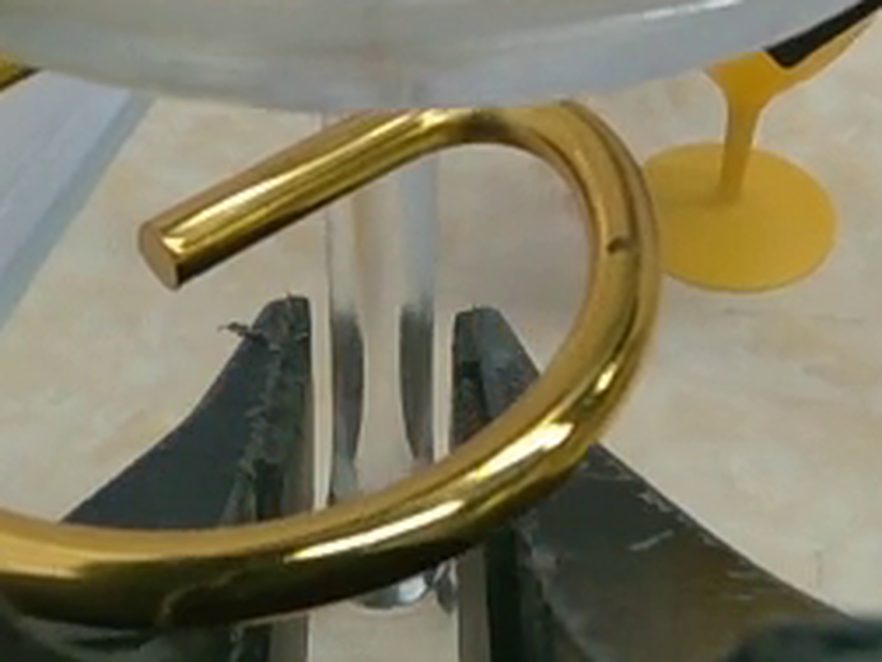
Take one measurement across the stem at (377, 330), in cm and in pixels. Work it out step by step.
True size ≈ 1.0 cm
Opposite edges: (331, 331), (436, 330)
Size in the image = sqrt((436 - 331)^2 + (331 - 330)^2) = 105 px
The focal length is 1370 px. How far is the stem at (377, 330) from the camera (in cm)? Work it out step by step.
Depth = focal length * true size / size in the image = 1370 * 1.0 / 105 = 13.0 cm
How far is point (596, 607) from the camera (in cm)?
7.2
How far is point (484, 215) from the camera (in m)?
0.490
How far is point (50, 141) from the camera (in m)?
0.523
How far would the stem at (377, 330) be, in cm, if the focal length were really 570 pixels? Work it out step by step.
Depth = focal length * true size / size in the image = 570 * 1.0 / 105 = 5.4 cm
